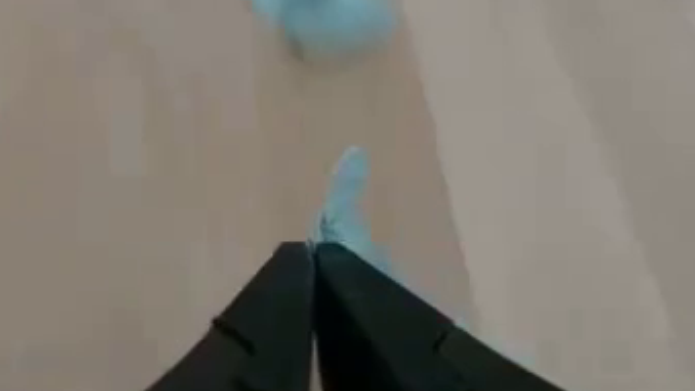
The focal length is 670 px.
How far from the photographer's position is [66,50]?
0.189m

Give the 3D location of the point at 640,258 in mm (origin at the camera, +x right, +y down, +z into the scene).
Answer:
(73, 16, 181)

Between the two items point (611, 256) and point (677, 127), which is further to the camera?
point (677, 127)

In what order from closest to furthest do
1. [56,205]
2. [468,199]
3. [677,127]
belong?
1. [56,205]
2. [468,199]
3. [677,127]

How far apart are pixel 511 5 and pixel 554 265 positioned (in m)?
0.094

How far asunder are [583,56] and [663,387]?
0.102 metres

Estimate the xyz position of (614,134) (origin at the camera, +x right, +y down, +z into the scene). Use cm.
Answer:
(7.5, -1.8, 20.2)

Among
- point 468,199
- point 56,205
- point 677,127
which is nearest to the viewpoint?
point 56,205

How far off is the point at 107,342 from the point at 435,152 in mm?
100

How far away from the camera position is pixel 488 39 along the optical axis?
0.216 meters

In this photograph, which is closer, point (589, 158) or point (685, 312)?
point (685, 312)

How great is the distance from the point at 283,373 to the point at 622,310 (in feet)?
0.426

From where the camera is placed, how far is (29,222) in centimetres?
15.9

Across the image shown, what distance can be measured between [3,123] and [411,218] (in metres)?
0.115

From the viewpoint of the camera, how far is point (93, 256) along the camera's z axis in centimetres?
15.7

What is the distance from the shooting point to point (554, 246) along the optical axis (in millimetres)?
179

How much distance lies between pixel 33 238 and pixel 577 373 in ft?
0.436

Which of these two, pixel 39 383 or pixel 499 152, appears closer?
pixel 39 383

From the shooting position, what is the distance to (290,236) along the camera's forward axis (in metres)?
0.168

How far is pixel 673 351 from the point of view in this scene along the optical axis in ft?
0.556

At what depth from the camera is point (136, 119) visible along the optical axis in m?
0.180

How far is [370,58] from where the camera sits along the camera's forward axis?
0.670 feet

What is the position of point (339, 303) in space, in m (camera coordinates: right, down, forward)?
(-0.001, 0.014, 0.087)
